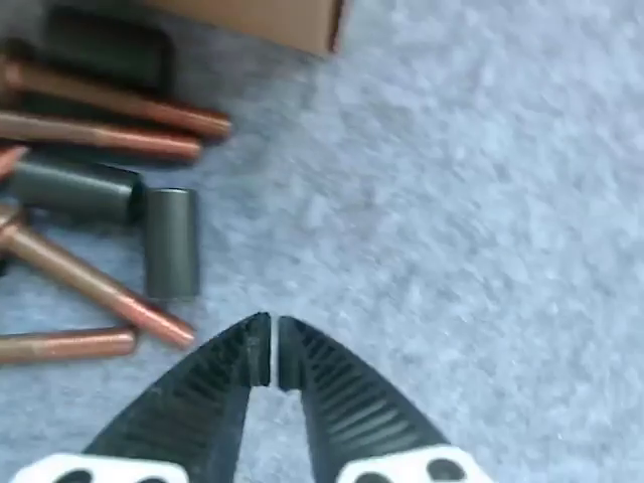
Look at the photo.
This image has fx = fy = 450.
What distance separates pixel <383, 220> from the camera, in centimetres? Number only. 15.7
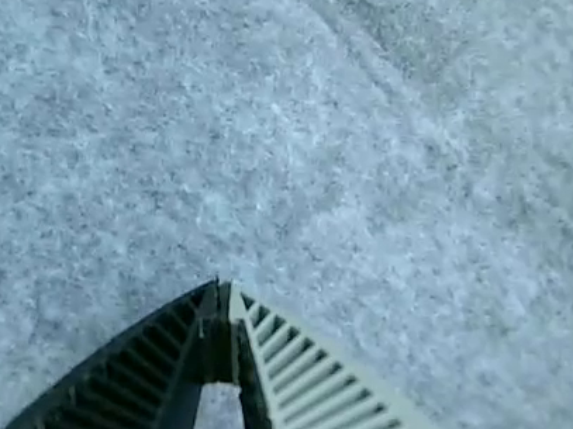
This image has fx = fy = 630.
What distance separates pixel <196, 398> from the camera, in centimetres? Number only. 11.1
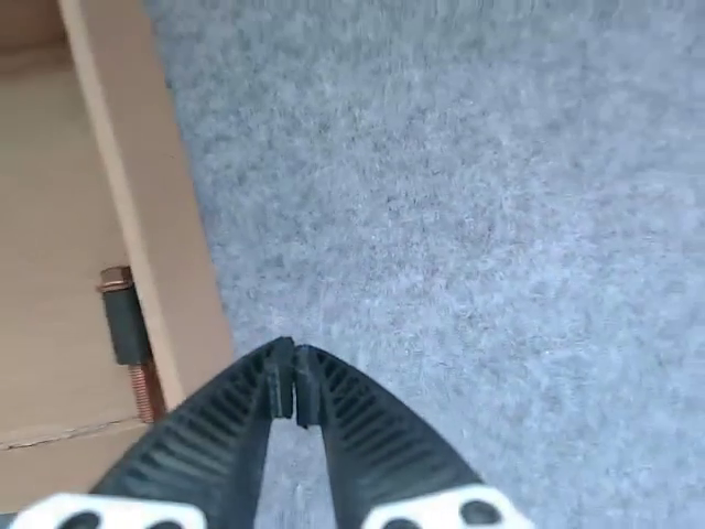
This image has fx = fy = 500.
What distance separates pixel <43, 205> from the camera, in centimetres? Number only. 24.9
